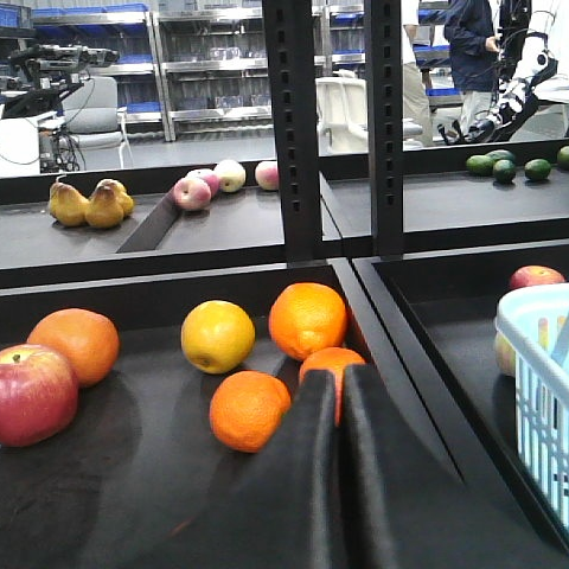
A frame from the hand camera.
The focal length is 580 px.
Q1. Robot, is the oranges under 26 cm from your finger tips?
A1. no

